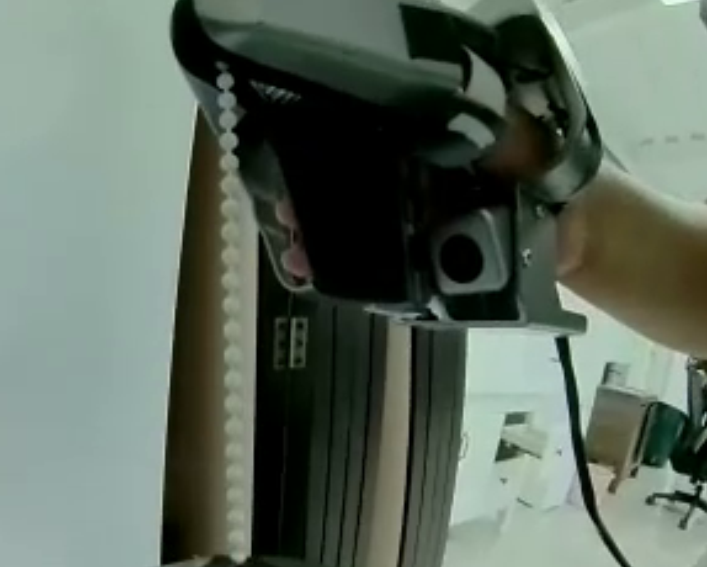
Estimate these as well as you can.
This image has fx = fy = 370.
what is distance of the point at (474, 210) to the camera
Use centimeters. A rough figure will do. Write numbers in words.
Fifteen centimetres

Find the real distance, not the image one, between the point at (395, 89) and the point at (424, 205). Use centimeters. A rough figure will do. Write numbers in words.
Five centimetres

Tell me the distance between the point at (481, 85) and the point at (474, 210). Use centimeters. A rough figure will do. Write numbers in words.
Four centimetres

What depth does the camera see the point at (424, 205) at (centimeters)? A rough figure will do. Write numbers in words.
Sixteen centimetres

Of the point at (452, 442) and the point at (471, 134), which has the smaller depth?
The point at (471, 134)

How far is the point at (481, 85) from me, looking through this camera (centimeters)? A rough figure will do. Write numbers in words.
Thirteen centimetres

